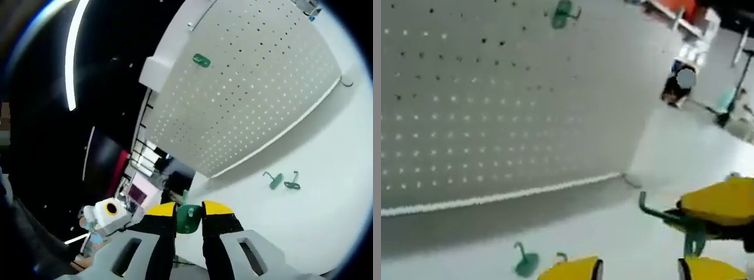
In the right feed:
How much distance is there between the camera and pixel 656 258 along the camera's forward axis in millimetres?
382

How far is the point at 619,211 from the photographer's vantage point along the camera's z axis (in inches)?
19.37

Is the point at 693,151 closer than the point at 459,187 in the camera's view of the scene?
No

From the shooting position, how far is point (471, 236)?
1.118ft

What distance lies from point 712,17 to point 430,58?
5.466 m

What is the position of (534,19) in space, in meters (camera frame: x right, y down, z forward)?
(-0.052, -0.160, 0.318)

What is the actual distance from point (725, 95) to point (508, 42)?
239.9cm

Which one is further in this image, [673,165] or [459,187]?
[673,165]

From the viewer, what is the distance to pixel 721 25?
172.68 inches

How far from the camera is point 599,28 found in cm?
38.0

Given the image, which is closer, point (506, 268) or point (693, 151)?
point (506, 268)

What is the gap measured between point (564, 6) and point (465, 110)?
0.644ft

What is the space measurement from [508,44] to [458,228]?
0.877ft

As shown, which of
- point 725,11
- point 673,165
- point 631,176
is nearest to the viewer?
point 631,176

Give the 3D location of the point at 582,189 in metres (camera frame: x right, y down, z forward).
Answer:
(0.030, 0.105, 0.533)

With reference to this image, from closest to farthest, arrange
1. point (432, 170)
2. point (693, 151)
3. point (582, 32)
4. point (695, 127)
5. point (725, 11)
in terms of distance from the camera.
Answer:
1. point (432, 170)
2. point (582, 32)
3. point (693, 151)
4. point (695, 127)
5. point (725, 11)

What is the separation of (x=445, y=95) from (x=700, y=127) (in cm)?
158.7

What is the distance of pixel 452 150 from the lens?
1.124 ft

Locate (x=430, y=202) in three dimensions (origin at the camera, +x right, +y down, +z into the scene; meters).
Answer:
(-0.224, 0.095, 0.355)

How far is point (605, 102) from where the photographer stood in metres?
0.475

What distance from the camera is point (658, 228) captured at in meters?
0.464

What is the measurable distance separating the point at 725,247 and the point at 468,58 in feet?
1.904

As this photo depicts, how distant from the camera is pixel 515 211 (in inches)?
16.47
